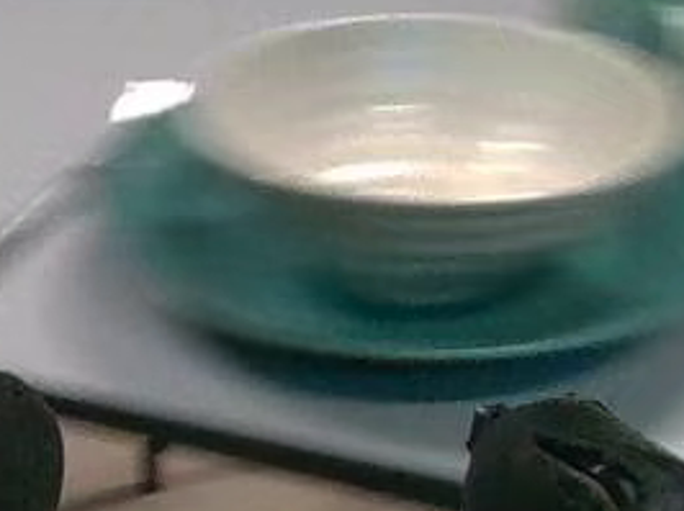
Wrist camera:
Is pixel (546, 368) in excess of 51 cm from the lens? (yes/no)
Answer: No
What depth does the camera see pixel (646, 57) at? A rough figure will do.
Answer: 44 cm
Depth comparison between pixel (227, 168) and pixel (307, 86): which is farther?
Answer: Pixel (307, 86)
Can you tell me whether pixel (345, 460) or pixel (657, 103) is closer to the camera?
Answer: Pixel (345, 460)
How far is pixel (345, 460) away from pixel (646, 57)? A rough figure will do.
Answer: 23 cm
